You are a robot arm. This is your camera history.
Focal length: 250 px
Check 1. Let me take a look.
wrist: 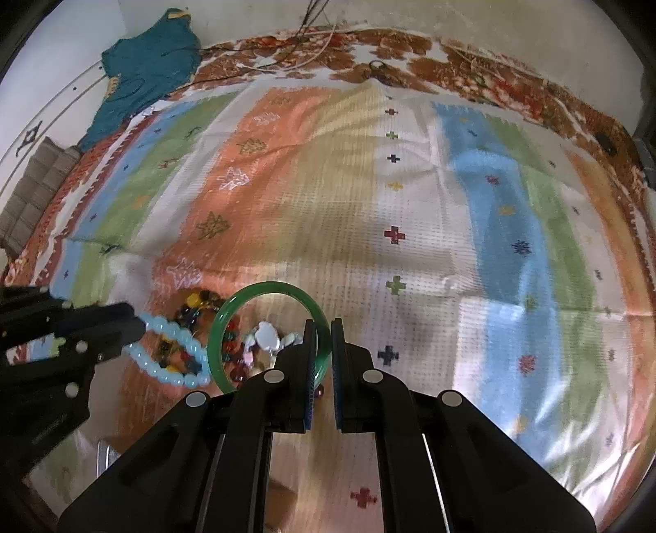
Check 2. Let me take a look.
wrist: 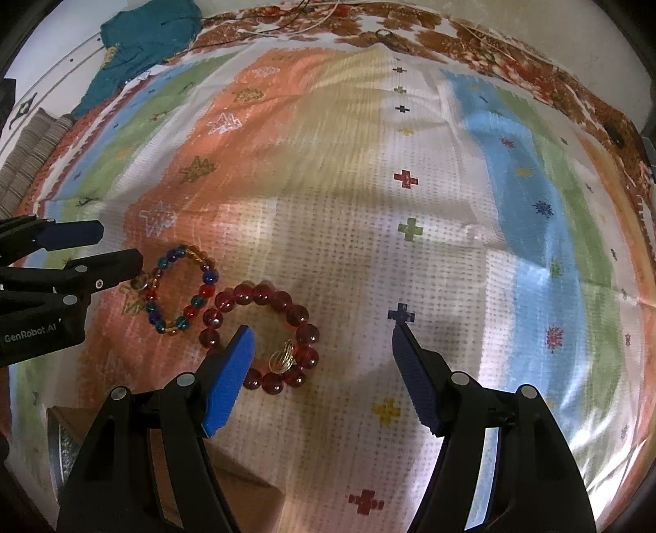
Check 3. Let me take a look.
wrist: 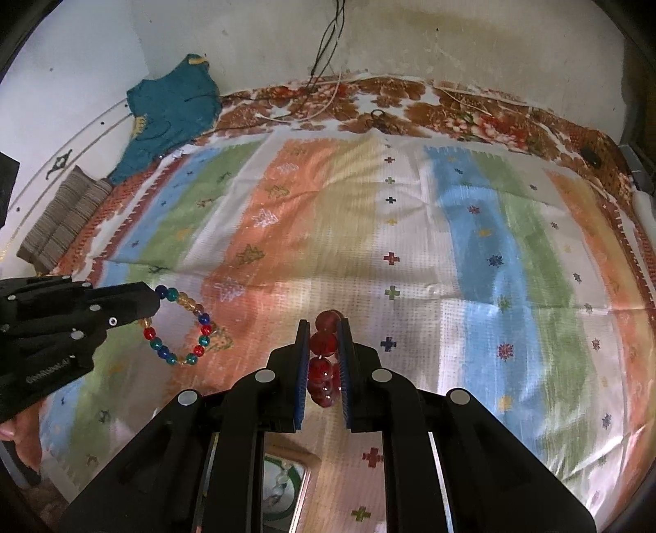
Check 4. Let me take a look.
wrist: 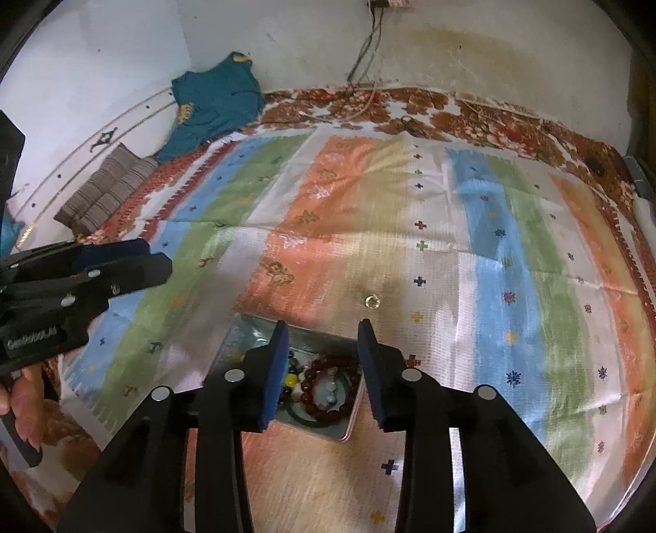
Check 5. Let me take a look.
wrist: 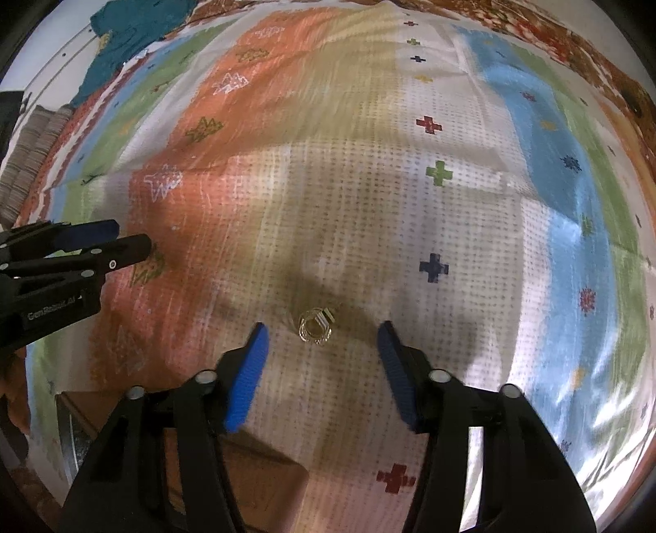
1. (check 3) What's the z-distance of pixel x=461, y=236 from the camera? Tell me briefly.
31.2 cm from the camera.
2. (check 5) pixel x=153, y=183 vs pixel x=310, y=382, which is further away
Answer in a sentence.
My answer is pixel x=153, y=183.
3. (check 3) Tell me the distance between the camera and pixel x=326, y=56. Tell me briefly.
63.1 cm, roughly.
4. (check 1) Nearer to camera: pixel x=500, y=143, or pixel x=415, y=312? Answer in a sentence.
That would be pixel x=415, y=312.
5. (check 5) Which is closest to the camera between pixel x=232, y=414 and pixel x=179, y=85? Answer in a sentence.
Pixel x=232, y=414 is nearer.
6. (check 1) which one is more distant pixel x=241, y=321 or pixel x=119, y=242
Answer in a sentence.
Pixel x=119, y=242, it's more distant.
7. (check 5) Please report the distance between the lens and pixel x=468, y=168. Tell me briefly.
Somewhere near 12.7 cm.
